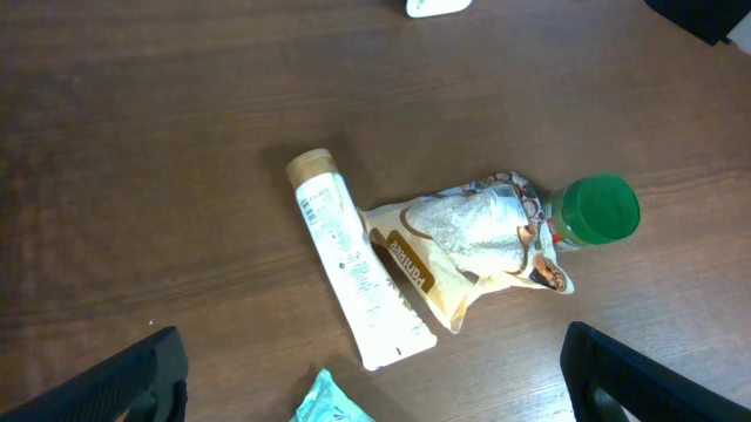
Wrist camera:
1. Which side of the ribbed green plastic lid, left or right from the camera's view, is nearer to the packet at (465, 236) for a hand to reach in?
left
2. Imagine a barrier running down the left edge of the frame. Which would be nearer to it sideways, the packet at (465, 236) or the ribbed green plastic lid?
the packet
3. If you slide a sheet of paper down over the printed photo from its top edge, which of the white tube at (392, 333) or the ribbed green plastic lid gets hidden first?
the ribbed green plastic lid
